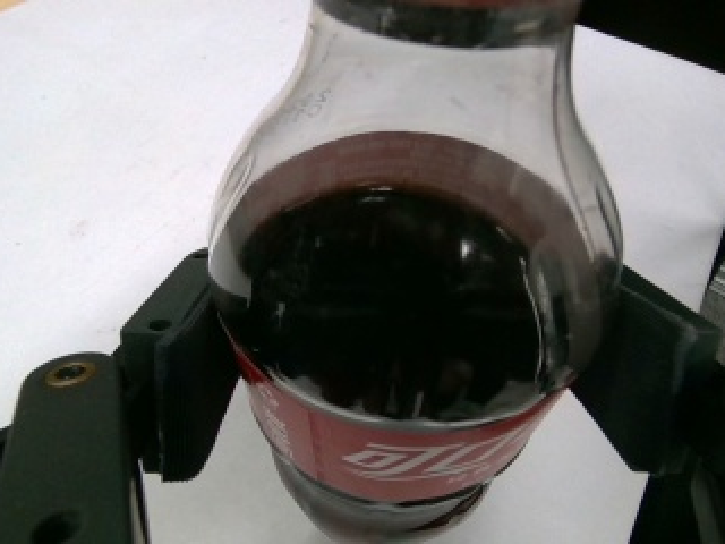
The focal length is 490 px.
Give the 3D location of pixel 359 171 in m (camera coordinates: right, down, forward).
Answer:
(0.000, -0.014, 0.067)

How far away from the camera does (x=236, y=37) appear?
363mm

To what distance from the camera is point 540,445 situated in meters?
0.20

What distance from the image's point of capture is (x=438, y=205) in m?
0.07

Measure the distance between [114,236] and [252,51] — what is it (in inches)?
7.26

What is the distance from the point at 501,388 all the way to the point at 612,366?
0.100 feet

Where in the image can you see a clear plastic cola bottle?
(406, 307)

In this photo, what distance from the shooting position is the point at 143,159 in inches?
11.02

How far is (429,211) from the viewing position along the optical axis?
2.57 inches

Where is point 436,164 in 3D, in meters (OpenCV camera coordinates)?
(0.010, -0.014, 0.065)

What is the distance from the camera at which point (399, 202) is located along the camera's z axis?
6.6 centimetres

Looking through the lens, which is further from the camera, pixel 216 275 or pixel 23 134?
pixel 23 134

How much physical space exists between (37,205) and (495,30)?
0.27 meters

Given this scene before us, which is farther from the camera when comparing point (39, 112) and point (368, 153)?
point (39, 112)

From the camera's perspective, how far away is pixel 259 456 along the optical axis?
0.622 feet

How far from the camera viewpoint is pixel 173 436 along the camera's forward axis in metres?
0.08

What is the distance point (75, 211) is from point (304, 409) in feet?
0.77

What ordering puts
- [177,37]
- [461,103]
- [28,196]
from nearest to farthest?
[461,103], [28,196], [177,37]
